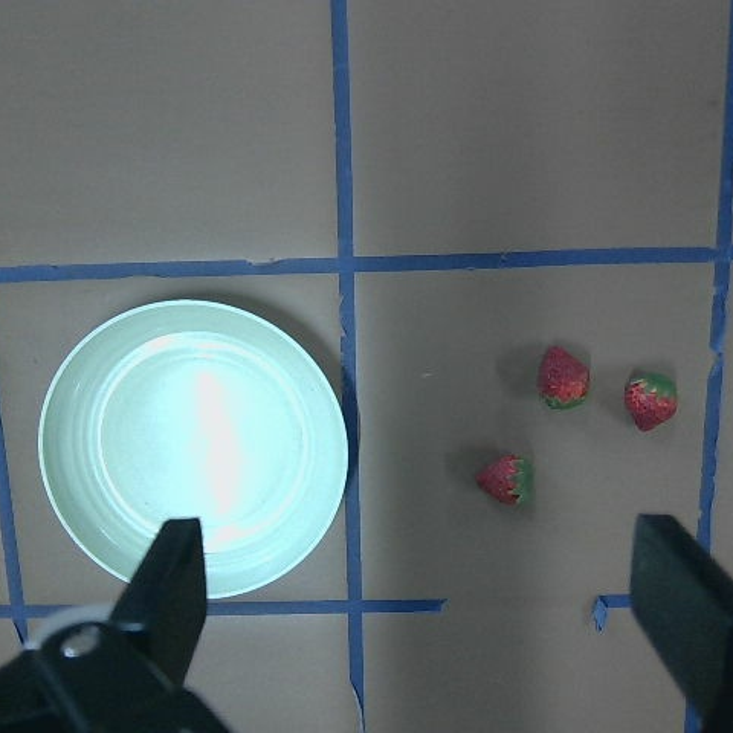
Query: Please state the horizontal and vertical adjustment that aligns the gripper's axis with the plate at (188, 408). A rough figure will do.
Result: 13 centimeters to the left / 5 centimeters down
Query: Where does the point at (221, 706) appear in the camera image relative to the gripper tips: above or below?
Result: below
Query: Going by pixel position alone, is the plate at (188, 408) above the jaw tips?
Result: yes
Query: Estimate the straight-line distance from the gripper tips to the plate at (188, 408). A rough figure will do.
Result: around 33 centimeters
